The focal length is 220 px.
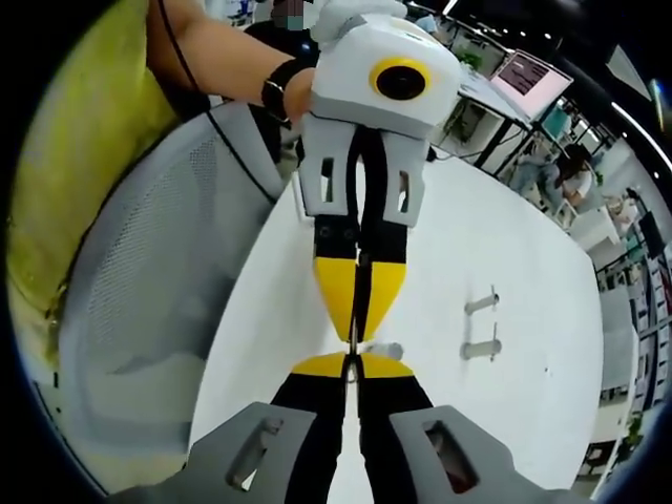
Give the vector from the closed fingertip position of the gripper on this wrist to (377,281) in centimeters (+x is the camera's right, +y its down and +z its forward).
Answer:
(1.4, -4.7, 0.3)

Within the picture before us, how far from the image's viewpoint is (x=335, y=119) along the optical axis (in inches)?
4.01

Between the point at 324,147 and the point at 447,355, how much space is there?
0.289m

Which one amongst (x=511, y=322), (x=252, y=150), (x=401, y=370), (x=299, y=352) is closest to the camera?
(x=401, y=370)

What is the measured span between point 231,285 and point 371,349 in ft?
0.683

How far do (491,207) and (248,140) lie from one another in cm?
49.9

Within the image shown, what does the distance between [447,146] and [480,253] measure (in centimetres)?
186.7

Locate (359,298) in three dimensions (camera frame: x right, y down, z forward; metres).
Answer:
(0.008, 0.025, 0.131)

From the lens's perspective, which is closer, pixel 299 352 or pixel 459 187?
pixel 299 352

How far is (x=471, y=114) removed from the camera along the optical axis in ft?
5.465

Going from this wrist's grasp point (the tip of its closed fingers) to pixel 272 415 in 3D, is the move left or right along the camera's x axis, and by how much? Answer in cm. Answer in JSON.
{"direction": "left", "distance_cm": 2.8}

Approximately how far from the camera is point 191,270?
222mm

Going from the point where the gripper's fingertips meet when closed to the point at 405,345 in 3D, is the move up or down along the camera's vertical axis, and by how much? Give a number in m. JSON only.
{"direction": "down", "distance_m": 0.051}

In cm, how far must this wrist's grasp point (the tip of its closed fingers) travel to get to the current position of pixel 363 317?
2.7

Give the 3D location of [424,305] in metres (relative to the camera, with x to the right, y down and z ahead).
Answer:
(0.108, 0.066, 0.289)

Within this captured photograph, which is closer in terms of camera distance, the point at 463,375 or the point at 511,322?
the point at 463,375

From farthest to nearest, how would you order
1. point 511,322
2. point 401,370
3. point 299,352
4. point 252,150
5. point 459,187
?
point 459,187 → point 511,322 → point 252,150 → point 299,352 → point 401,370

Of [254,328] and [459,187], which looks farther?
[459,187]

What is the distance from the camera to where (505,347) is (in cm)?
28.1

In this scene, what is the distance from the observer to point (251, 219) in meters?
0.303

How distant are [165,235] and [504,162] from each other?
211.9 centimetres

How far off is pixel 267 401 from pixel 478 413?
293mm

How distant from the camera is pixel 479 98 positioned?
379mm

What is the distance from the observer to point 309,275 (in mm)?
277

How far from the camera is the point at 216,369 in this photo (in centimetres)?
20.2

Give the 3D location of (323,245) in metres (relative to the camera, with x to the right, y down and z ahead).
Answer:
(-0.012, -0.006, 0.119)

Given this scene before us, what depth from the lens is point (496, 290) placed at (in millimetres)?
326
